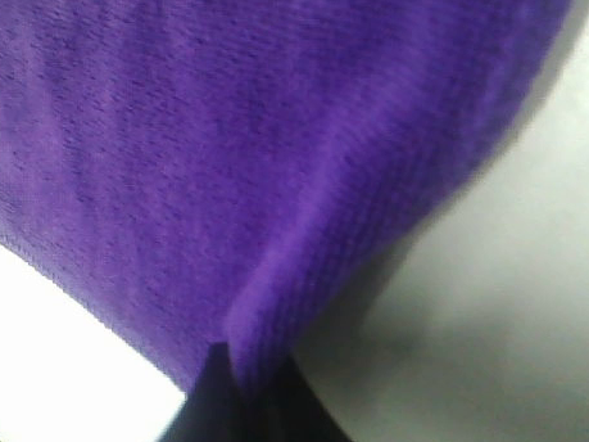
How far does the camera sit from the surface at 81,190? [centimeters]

The z-distance from the camera to the surface at 81,190 is 15.5 centimeters.

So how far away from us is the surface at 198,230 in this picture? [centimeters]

From the viewpoint of this photo, the surface at 198,230 is 13.2 centimeters away.

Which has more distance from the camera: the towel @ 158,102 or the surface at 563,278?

Of the two, the surface at 563,278 and the towel @ 158,102, the farther is the towel @ 158,102.

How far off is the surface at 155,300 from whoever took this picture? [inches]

Seen from the camera, the surface at 155,300 lies at a depth of 5.8 inches.

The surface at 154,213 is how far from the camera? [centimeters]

The z-distance from the camera to the surface at 154,213 is 14.0 centimeters.

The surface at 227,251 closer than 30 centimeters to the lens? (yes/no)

yes

